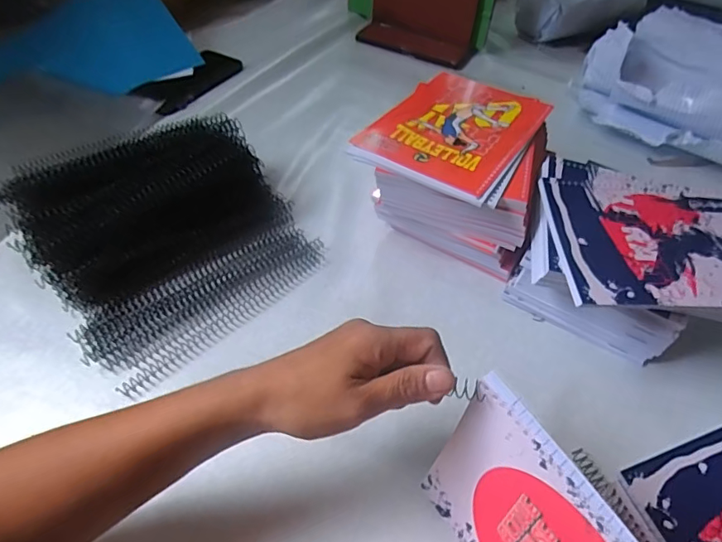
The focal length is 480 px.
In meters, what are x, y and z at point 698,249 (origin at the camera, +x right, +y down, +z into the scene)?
(0.303, -0.019, 0.414)

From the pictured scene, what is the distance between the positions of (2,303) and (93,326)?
0.098m

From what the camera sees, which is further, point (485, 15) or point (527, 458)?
point (485, 15)

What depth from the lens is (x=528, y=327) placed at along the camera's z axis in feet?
1.550

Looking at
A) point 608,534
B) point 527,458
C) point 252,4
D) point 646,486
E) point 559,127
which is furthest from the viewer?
point 252,4

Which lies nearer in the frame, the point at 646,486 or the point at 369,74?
the point at 646,486

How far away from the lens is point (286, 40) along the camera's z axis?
33.97 inches

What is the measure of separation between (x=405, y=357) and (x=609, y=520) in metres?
0.131

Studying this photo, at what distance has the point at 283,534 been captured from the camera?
354 mm

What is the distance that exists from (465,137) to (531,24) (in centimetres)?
54.3

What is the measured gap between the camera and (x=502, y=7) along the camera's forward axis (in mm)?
1024

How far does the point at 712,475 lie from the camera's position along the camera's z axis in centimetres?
36.4

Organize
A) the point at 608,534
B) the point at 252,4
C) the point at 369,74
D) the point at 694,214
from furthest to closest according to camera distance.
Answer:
the point at 252,4 > the point at 369,74 > the point at 694,214 > the point at 608,534

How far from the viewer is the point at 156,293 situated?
1.587ft

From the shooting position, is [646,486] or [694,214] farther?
[694,214]

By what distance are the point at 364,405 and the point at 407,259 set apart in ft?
0.956

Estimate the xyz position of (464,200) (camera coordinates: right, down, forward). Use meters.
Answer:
(0.095, -0.064, 0.433)

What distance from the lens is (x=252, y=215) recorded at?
0.544 meters

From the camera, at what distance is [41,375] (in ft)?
1.408

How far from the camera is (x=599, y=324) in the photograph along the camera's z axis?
456 millimetres

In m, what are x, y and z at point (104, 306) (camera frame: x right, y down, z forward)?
(-0.243, 0.034, 0.476)

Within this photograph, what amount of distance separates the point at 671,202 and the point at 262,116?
0.524m

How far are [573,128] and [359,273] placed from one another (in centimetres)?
44.2
